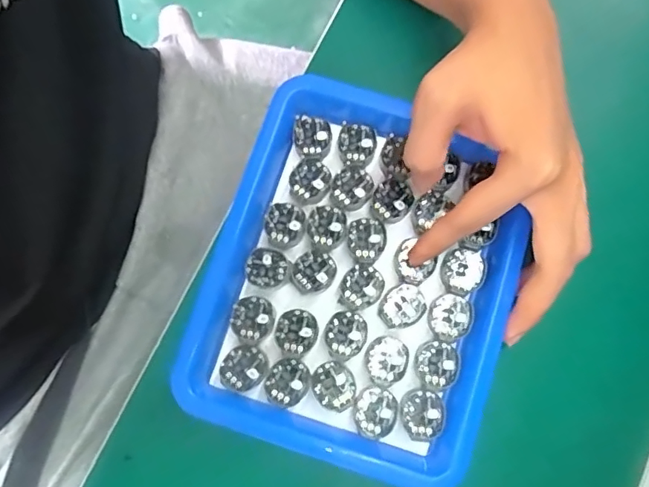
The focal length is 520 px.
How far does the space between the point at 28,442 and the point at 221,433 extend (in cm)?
14.4

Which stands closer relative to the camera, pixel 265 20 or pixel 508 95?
pixel 508 95

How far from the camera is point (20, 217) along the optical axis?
317 millimetres

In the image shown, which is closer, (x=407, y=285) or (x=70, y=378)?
(x=407, y=285)

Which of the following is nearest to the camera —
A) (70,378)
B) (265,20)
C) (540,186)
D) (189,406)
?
(540,186)

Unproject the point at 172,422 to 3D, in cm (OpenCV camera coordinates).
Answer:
(-12.4, 14.6, 43.1)

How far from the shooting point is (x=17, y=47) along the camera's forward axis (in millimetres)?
276

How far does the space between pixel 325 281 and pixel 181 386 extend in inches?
4.01

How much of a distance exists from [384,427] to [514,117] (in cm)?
18.4

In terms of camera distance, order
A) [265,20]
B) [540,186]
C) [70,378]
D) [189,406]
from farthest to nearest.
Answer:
[265,20], [70,378], [189,406], [540,186]

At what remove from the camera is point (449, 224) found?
0.941 ft

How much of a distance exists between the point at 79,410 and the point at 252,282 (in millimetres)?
205

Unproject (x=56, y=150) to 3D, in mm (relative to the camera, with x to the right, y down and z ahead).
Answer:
(-159, -55, 314)

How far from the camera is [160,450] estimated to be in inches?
16.47

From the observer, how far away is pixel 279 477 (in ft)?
1.264

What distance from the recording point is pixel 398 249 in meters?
0.326

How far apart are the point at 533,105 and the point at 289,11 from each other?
3.789 ft

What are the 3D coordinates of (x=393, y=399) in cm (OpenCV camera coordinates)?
(4.1, 9.1, 30.4)

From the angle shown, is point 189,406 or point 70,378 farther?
point 70,378

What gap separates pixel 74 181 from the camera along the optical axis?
13.17 inches

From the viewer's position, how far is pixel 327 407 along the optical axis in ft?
1.006

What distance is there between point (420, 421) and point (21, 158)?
0.272 m

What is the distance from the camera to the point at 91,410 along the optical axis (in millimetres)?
423
